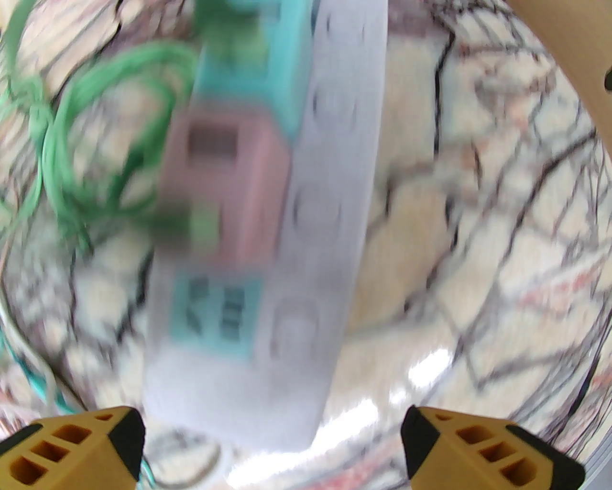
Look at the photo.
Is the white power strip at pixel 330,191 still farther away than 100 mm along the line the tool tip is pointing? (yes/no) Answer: no
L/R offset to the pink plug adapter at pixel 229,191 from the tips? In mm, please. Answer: About 13 mm left, I think.
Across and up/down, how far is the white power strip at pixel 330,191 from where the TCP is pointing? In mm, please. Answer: Needs 17 mm right and 51 mm up to point at the white power strip at pixel 330,191.
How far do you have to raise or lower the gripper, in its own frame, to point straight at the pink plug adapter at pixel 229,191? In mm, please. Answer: About 63 mm up.
